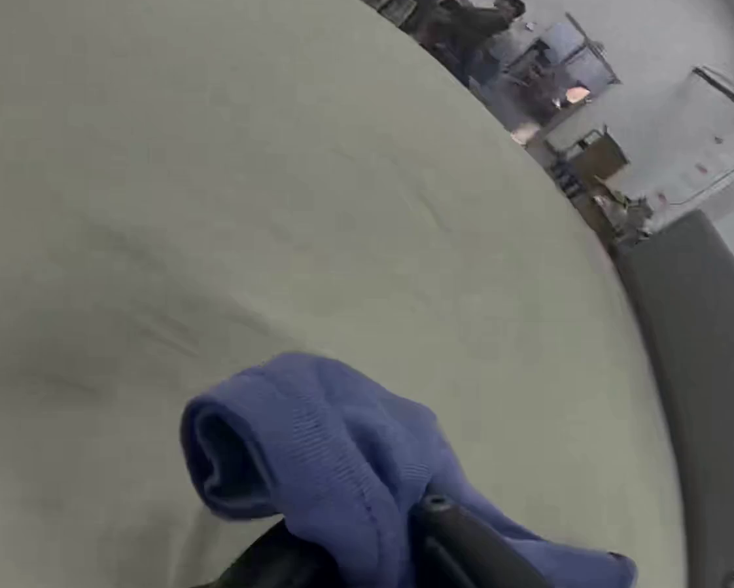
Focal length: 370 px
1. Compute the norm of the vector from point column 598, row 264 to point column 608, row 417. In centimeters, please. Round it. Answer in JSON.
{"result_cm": 92}
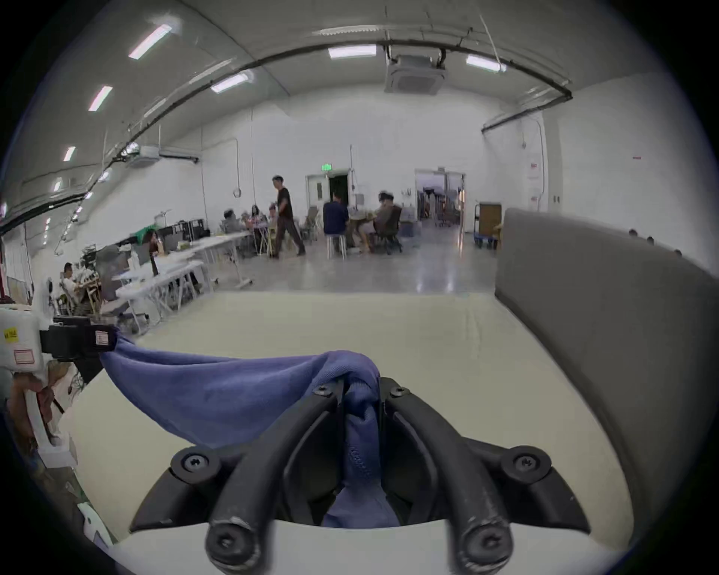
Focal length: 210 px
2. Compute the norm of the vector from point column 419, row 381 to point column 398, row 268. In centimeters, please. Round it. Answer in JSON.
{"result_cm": 286}
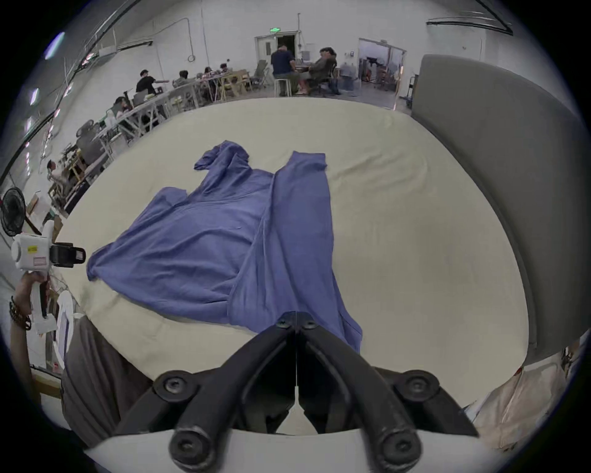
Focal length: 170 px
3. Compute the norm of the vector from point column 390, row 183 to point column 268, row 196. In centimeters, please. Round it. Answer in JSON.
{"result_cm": 28}
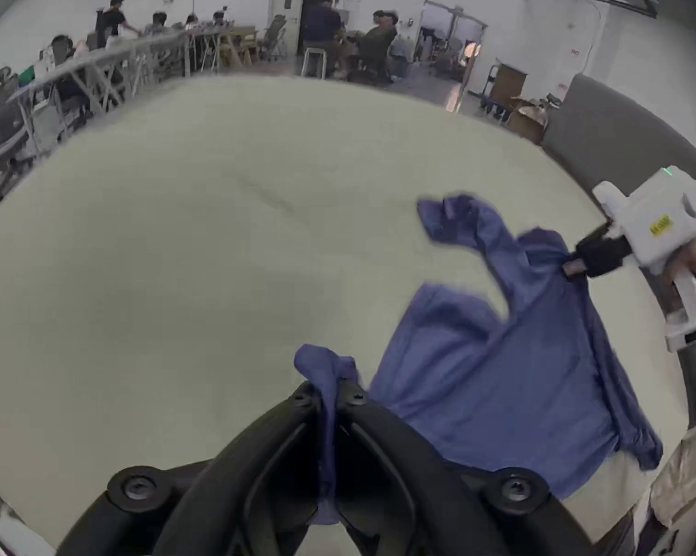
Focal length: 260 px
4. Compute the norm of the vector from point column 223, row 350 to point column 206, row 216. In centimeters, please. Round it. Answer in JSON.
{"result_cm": 19}
